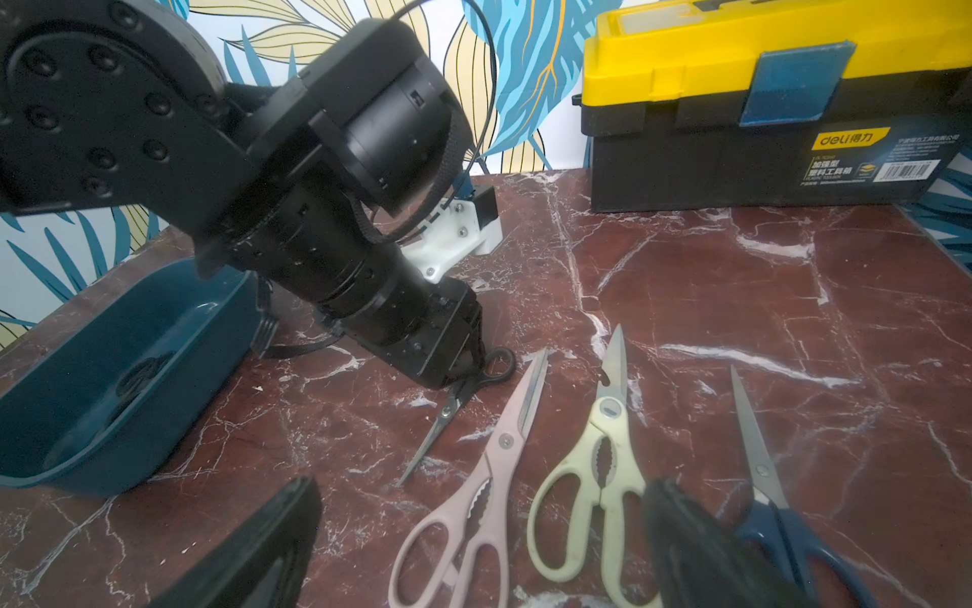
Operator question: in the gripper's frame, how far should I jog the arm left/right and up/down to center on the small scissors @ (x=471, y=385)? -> left 8 millimetres / down 111 millimetres
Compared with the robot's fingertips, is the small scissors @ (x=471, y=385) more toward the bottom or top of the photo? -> top
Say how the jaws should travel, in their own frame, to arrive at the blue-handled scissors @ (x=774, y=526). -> right 173 millimetres / down 112 millimetres / forward 62 millimetres
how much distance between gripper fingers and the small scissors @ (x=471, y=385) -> 209 millimetres
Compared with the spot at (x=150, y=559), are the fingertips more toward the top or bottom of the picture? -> top
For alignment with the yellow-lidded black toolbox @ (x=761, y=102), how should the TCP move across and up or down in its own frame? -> right 261 millimetres / up 99 millimetres
